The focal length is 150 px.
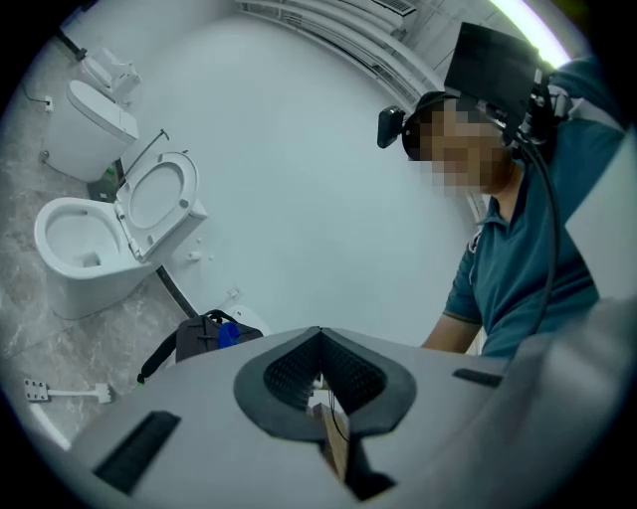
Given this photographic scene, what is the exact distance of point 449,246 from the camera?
114.4 centimetres

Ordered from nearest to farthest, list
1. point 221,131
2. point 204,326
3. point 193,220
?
point 204,326
point 193,220
point 221,131

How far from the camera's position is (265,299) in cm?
92.2

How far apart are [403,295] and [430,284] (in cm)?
31.1

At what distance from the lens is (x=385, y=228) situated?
1.025 metres

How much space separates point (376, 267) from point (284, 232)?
2.235 feet

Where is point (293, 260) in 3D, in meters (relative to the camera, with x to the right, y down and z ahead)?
(-0.160, 0.037, 0.938)

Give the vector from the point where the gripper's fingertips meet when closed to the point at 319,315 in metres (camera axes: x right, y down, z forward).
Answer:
(0.002, 0.362, 0.874)

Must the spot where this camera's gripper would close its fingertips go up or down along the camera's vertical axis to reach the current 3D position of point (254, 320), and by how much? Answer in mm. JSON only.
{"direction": "down", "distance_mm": 290}

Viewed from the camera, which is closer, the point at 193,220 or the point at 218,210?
the point at 193,220

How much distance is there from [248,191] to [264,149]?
1.050ft

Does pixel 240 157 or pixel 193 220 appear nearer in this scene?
pixel 193 220

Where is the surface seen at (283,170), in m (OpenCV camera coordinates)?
(-0.232, -0.557, 0.897)

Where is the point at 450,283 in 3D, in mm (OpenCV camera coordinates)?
(1281, 280, 1174)

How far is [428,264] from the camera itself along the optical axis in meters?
1.108

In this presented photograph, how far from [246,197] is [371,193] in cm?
85.2

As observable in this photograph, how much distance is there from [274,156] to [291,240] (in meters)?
0.583

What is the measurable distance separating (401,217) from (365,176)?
0.408 meters

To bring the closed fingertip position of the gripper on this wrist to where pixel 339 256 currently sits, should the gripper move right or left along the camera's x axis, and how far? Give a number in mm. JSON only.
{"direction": "right", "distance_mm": 133}

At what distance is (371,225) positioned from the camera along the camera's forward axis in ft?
3.304

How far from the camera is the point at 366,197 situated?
993 millimetres

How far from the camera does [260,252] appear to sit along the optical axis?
2.963 feet

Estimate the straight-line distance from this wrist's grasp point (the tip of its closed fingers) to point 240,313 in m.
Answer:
0.692

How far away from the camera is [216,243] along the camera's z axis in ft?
2.794

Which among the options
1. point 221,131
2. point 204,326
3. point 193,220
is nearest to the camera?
point 204,326

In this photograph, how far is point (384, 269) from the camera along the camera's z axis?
104.0 centimetres

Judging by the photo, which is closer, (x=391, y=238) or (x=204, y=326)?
(x=204, y=326)
